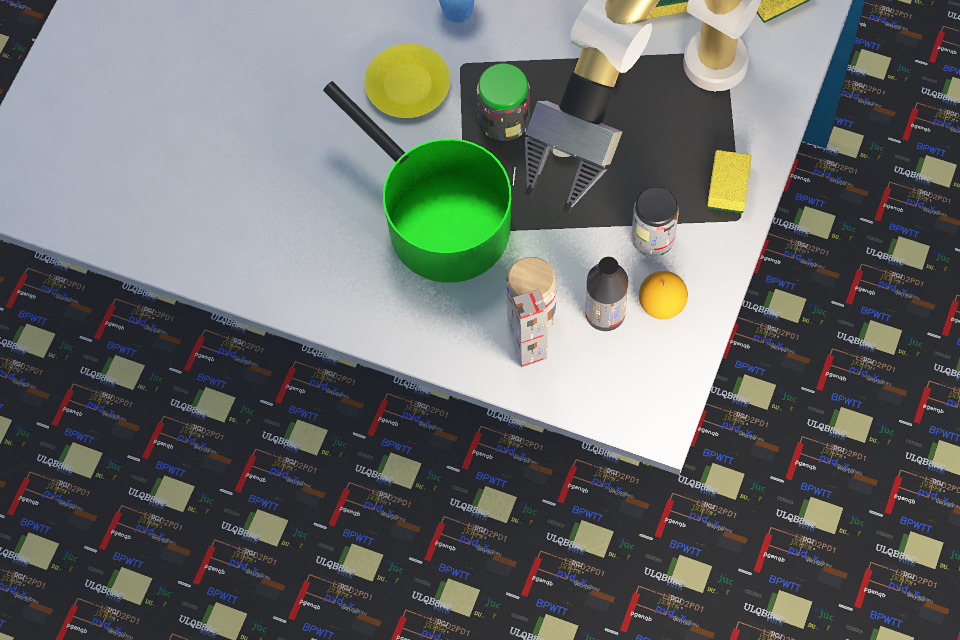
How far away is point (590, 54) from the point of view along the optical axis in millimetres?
3003

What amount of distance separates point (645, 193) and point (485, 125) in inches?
12.32

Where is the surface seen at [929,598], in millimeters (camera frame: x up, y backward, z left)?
(-507, -3834, -818)

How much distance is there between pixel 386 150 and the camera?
3.309 metres

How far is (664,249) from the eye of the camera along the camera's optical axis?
10.914ft

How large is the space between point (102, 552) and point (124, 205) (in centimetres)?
80.6

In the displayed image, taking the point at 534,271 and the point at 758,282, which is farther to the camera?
the point at 758,282

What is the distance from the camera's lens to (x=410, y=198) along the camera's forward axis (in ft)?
11.145

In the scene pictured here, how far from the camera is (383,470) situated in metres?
3.964

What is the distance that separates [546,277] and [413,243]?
0.714 feet

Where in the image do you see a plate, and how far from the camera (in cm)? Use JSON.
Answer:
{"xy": [407, 80], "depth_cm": 348.6}

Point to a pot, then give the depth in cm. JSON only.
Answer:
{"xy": [441, 202], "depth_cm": 339.2}

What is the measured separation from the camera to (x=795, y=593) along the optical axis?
3845mm

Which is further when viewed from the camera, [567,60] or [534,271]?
[567,60]

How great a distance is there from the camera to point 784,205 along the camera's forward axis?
4165mm

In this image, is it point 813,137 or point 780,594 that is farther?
point 813,137

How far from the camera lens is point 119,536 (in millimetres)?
3926

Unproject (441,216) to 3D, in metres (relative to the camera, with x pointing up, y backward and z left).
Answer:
(0.166, -3.382, 0.062)

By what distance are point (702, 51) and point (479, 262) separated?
0.514m
